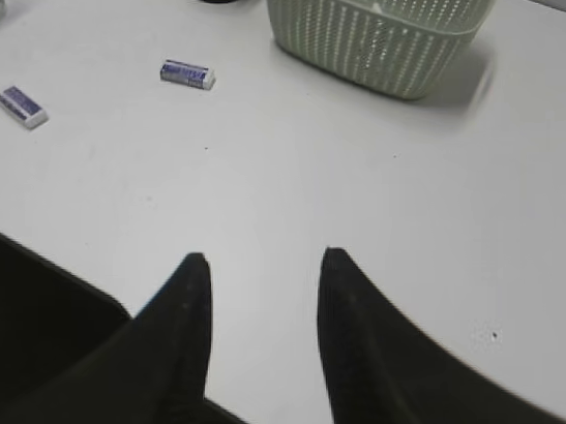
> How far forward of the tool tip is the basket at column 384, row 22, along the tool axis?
~34.0 cm
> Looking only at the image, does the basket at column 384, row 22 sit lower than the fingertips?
no
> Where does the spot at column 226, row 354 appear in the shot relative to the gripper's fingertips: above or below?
below
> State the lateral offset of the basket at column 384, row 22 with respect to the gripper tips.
10.4 cm right
